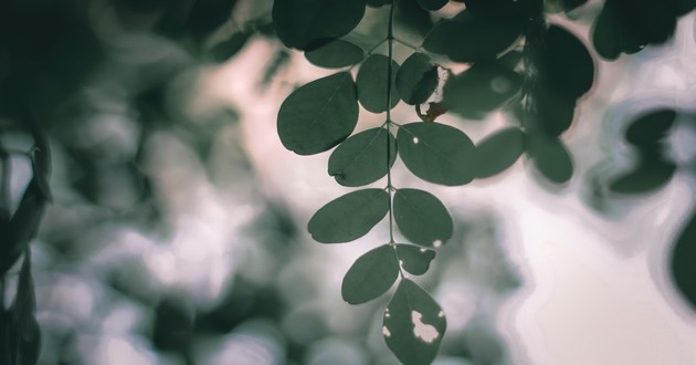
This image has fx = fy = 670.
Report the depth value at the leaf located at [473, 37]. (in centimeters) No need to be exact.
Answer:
Approx. 24 centimetres
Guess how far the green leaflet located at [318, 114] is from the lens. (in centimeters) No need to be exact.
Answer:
Approx. 25 centimetres
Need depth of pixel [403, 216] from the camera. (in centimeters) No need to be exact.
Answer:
Approx. 28 centimetres
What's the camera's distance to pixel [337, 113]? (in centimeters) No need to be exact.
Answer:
Approx. 26 centimetres
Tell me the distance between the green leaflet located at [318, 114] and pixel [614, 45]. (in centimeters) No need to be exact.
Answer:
Approx. 11 centimetres
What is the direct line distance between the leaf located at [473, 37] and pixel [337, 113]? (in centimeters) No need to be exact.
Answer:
Approx. 6 centimetres
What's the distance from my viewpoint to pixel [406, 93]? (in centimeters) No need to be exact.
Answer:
Approx. 26 centimetres
